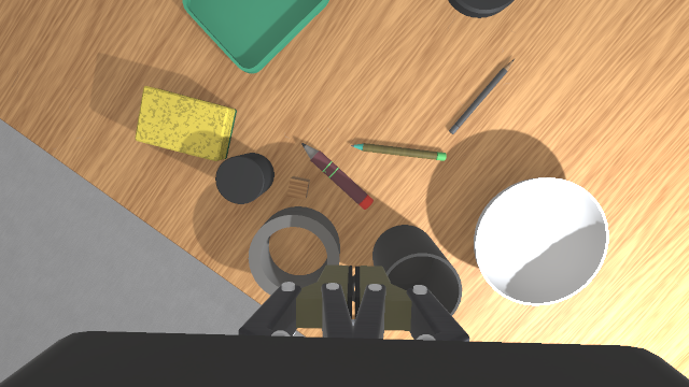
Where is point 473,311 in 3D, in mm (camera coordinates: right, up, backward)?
(166, -152, -497)

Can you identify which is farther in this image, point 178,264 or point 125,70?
point 178,264

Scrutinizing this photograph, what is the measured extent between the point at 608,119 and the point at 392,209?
0.277 metres

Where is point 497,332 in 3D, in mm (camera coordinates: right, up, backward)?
(200, -182, -502)

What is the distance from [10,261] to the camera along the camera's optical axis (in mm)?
1393

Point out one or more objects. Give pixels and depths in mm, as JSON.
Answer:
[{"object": "marker", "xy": [338, 176], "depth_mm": 452}, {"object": "pen", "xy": [401, 152], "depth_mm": 454}, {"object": "sponge", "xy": [185, 124], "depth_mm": 424}, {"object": "cylinder", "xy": [244, 177], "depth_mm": 407}, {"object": "mug", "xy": [419, 268], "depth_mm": 483}, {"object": "cube", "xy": [298, 187], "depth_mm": 449}]

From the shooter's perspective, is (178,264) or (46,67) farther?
(178,264)

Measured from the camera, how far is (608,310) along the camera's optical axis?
1.628 feet

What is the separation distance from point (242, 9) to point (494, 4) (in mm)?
279

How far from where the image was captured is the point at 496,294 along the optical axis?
493 millimetres

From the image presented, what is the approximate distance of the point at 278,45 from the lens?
1.410 feet

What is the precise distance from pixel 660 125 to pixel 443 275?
0.318 metres

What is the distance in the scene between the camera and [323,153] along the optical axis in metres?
0.464

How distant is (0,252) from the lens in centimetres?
138.7

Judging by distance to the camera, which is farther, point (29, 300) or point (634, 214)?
point (29, 300)

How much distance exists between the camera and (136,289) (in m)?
1.409

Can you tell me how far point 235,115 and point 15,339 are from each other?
5.302 feet

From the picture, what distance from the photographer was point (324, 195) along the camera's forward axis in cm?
47.3
